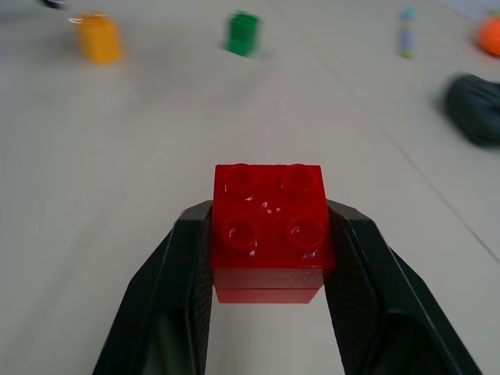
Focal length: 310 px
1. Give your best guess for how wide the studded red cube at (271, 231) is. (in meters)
The real width of the studded red cube at (271, 231) is roughly 0.031 m.
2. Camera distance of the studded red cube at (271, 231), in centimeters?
The studded red cube at (271, 231) sits 8.1 cm from the camera.
